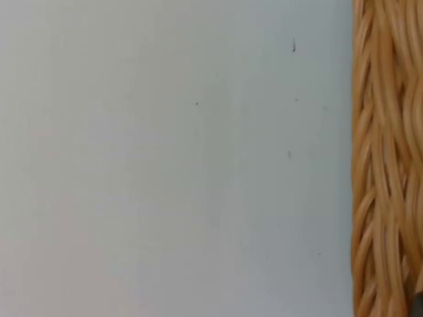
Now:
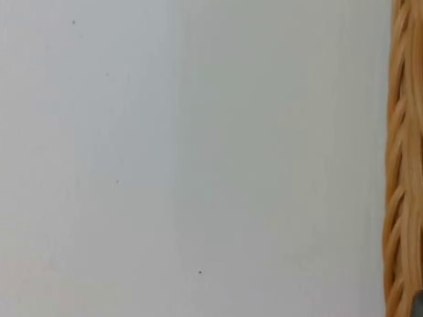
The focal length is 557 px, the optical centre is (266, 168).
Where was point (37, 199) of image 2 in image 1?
out of view
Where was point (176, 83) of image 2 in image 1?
out of view
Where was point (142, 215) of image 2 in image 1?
out of view
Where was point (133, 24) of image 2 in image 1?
out of view
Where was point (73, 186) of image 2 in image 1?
out of view
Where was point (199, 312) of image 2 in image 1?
out of view
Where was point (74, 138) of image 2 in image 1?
out of view
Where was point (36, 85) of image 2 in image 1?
out of view
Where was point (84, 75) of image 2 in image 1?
out of view
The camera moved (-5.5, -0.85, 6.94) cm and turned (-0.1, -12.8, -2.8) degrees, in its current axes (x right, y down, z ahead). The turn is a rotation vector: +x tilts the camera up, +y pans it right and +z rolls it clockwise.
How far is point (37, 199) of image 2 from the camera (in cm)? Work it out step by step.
In image 1: out of view, so can't triangulate
Depth ~ 14.8 cm
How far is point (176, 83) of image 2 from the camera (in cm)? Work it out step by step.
In image 1: out of view, so can't triangulate
Depth ~ 16.3 cm
